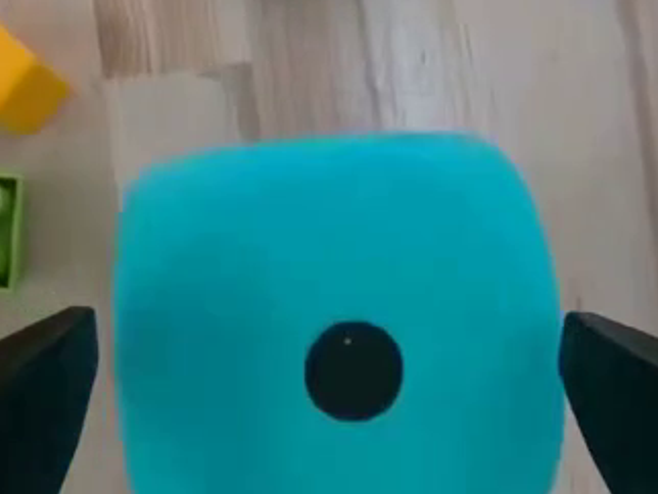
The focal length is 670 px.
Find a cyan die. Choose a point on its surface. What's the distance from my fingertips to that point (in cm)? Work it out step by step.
Where the fingertips would meet: pixel (335, 335), depth: about 10.9 cm
Cyan die: pixel (336, 354), depth: about 10.5 cm
Ahead = object depth - fingertip depth = 10.5 - 10.9 = -0.4 cm
Right of the fingertips: about 0.0 cm
Down from the fingertips: about 0.2 cm
Total distance = sqrt(ahead^2 + right^2 + down^2) = sqrt((-0.4)^2 + 0.0^2 + 0.2^2) = 0.4 cm
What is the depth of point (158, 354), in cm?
10.3
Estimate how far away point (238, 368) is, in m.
0.10
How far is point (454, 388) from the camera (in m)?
0.11
